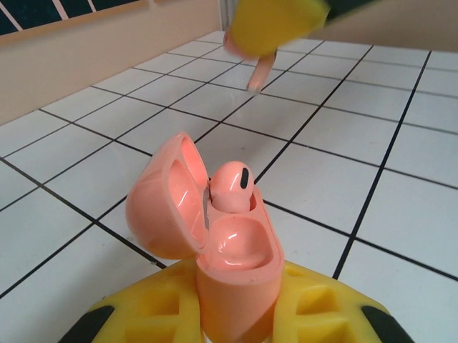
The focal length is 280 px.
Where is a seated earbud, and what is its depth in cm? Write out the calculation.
Location: (232, 182)
Edge pixels: (210, 187), (253, 187)
Apparent size = 253 - 210 = 43 px
Physical size: about 1.5 cm
Distance = focal length * physical size / apparent size = 280 * 1.5 / 43 = 9.8 cm
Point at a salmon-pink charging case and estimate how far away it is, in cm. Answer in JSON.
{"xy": [174, 221], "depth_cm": 5.4}
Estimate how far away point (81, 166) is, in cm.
32.7
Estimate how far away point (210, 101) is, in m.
0.43
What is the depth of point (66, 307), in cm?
19.8
